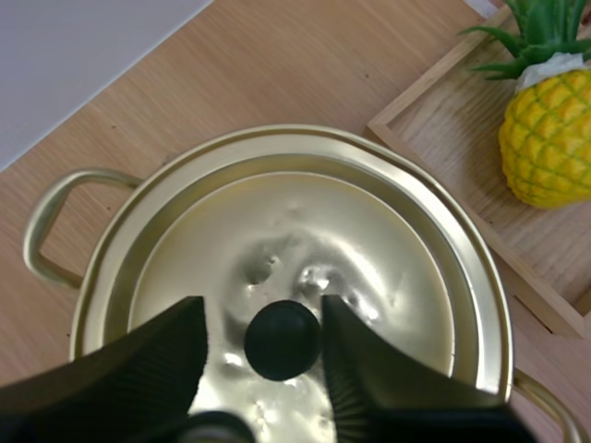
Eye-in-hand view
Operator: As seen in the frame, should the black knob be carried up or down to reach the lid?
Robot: Up.
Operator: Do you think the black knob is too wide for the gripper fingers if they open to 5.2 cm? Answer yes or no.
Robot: No.
